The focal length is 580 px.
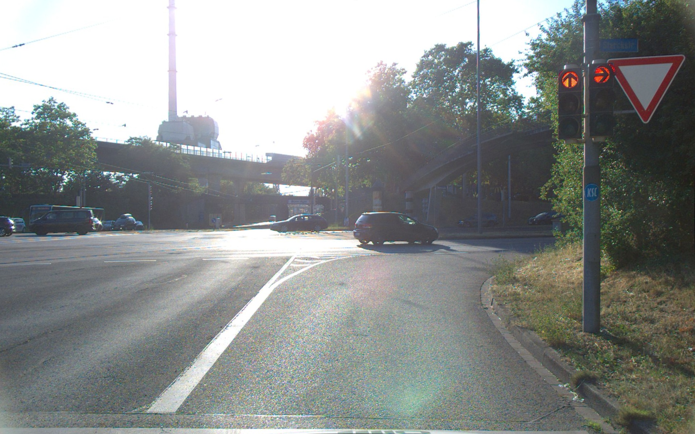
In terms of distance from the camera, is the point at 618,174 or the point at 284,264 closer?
the point at 618,174

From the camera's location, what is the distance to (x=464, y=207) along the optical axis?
75.8 meters

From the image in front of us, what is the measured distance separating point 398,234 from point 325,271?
1215cm

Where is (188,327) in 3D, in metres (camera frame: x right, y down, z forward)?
(-2.20, 1.45, 7.79)

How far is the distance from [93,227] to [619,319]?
47.4 meters

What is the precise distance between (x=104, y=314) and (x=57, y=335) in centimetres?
159

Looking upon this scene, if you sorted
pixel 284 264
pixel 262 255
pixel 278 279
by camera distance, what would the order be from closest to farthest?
pixel 278 279
pixel 284 264
pixel 262 255

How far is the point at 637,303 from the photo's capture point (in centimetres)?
810

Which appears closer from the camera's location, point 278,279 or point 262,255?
point 278,279

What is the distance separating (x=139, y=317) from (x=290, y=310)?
223cm

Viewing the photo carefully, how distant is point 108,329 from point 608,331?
248 inches

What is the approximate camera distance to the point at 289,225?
48.7m

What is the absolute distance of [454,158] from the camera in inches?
2208

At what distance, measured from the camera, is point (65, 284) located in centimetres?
1261

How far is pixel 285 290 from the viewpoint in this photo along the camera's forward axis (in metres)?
11.4

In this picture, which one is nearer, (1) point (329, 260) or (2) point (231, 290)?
(2) point (231, 290)

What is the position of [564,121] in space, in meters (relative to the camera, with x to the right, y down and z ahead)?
(2.49, -1.03, 6.88)

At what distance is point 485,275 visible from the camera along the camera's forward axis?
1477 centimetres

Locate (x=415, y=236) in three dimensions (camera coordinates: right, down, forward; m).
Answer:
(2.94, 1.04, 27.49)

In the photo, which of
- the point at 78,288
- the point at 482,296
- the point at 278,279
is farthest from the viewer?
the point at 278,279

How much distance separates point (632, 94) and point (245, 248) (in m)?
19.5

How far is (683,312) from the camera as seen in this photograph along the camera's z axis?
729 cm

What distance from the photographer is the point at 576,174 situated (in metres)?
12.5
